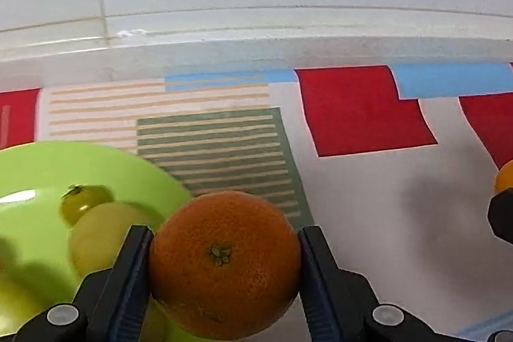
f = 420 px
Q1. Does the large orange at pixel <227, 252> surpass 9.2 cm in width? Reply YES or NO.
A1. NO

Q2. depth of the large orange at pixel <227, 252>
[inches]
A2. Depth: 3.8 in.

